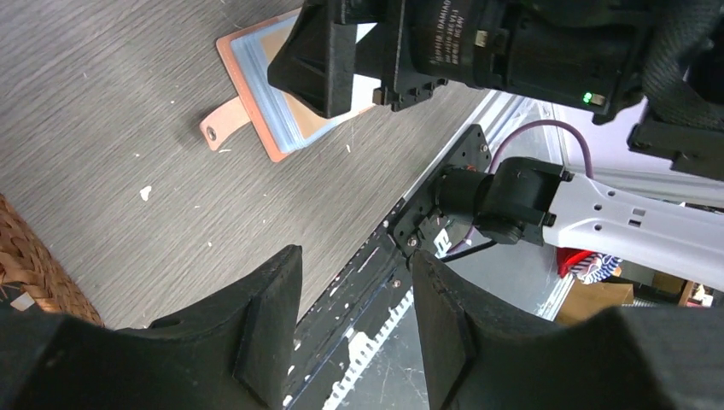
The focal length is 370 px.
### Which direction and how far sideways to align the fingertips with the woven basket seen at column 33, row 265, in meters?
0.156 m to the left

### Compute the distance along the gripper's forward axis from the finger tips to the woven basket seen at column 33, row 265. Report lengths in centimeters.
0.9 cm

